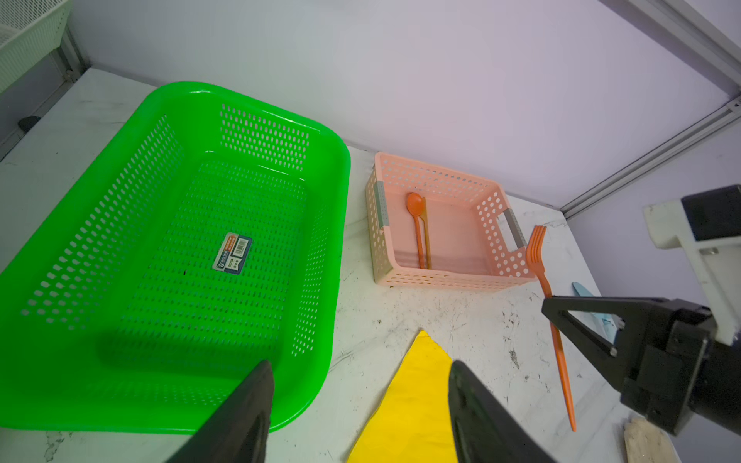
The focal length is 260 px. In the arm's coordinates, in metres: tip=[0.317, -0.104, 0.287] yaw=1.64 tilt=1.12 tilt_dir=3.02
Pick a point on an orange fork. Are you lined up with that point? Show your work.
Orange fork: at (531, 254)
Spot straight below the gripper: (289, 407)
Offset right in the picture ≈ 0.212 m
Offset up in the picture ≈ 0.122 m
Picture right, in the arm's axes = (cos(yaw), sin(yaw)) = (cos(1.64), sin(1.64)) = (-0.069, 0.998)
Picture up, in the arm's axes = (-sin(yaw), cos(yaw)) = (-0.998, -0.069)
Move = offset right × picture right + offset up × picture up = 0.212 × (-0.069, 0.998) + 0.122 × (-0.998, -0.069) = (-0.136, 0.203) m
New position = tip + move = (0.317, -0.104) + (-0.136, 0.203) = (0.181, 0.099) m
Distance to move = √((-0.136)² + 0.203²) = 0.244 m
Lined up (within 0.02 m)? 0.244 ≥ 0.02, so no
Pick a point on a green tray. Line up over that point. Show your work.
Green tray: at (135, 333)
Spot straight below the gripper: (289, 407)
Offset right in the picture ≈ -0.162 m
Offset up in the picture ≈ 0.066 m
Picture right, in the arm's axes = (cos(yaw), sin(yaw)) = (cos(1.64), sin(1.64)) = (-0.069, 0.998)
Picture up, in the arm's axes = (-sin(yaw), cos(yaw)) = (-0.998, -0.069)
Move = offset right × picture right + offset up × picture up = -0.162 × (-0.069, 0.998) + 0.066 × (-0.998, -0.069) = (-0.055, -0.166) m
New position = tip + move = (0.317, -0.104) + (-0.055, -0.166) = (0.262, -0.270) m
Distance to move = √((-0.055)² + (-0.166)²) = 0.175 m
Lined up before moving (within 0.02 m)? 0.175 ≥ 0.02, so no
